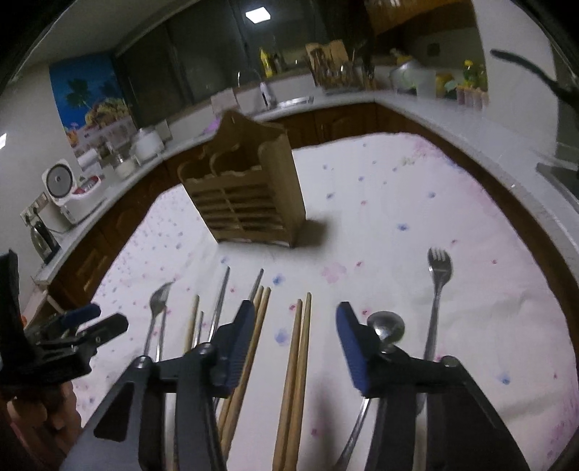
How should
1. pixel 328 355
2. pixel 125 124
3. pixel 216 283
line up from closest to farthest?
pixel 328 355
pixel 216 283
pixel 125 124

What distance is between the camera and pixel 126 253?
427 mm

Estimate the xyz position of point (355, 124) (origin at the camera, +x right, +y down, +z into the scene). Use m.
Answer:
(0.341, -0.689, 1.073)

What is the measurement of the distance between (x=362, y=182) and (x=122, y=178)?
162.1 cm

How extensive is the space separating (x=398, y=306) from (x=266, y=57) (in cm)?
181.4

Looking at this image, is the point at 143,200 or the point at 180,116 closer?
the point at 143,200

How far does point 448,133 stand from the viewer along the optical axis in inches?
14.56

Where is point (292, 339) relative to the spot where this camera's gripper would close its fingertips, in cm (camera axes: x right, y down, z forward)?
(-0.2, 4.8, 6.8)

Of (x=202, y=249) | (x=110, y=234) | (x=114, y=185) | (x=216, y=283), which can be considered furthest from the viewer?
(x=114, y=185)

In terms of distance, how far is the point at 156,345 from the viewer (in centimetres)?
22.4

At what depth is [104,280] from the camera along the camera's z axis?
1.221 feet

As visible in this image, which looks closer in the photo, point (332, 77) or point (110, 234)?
point (110, 234)

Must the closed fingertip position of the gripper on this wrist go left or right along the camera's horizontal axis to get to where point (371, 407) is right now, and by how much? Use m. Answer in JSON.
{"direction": "right", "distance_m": 0.059}

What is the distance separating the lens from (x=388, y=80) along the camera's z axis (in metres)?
1.190

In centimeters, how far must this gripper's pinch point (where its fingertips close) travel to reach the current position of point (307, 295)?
10.2

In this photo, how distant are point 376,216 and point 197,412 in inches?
11.77

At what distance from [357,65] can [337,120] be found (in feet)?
1.889

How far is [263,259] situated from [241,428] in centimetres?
20.3

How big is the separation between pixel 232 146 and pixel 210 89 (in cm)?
188.2

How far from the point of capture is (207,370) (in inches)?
2.64

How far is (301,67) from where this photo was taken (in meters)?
1.305

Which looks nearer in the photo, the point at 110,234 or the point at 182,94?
the point at 110,234

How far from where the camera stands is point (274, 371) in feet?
0.584

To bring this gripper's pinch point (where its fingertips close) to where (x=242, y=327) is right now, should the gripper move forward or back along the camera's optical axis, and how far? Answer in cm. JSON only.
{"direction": "back", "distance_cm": 3.7}

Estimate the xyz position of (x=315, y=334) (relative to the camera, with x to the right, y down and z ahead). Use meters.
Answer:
(0.020, 0.080, 0.196)

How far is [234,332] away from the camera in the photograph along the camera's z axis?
3.44 inches

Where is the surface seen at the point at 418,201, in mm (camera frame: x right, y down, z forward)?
(187, -71, 293)
